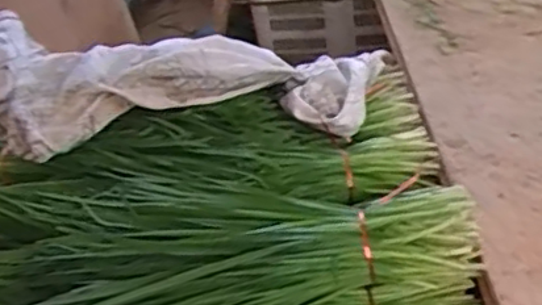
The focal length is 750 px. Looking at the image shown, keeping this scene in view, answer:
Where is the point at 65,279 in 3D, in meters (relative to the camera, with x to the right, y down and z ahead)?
(-0.210, 0.130, 0.764)

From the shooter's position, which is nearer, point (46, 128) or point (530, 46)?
point (46, 128)

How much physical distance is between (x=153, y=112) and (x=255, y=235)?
275 millimetres

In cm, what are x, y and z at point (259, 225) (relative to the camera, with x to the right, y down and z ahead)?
(-1.2, 7.6, 78.7)

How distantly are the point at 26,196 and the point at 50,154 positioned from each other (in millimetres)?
64

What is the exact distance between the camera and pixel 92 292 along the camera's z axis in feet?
2.43

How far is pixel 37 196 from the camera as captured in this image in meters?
0.87

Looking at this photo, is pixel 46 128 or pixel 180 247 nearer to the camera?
pixel 180 247

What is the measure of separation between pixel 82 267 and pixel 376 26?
1.08 m

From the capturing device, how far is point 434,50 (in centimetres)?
116.3

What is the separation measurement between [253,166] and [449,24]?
487 mm

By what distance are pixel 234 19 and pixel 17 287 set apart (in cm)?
111.1

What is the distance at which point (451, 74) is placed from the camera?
110.2 cm

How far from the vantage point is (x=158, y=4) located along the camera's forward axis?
2341 millimetres

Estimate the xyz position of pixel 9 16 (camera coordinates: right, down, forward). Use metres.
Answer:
(-0.373, -0.195, 1.066)

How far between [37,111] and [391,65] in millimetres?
535

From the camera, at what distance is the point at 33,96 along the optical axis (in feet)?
3.12

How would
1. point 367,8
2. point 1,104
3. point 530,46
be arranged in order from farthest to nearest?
point 367,8 > point 530,46 > point 1,104

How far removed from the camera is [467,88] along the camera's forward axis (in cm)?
106.6

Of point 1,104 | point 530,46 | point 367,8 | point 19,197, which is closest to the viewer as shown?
point 19,197

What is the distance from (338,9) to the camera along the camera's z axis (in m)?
1.68

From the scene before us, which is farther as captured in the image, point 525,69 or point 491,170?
point 525,69

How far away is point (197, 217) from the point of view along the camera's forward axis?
81.0cm
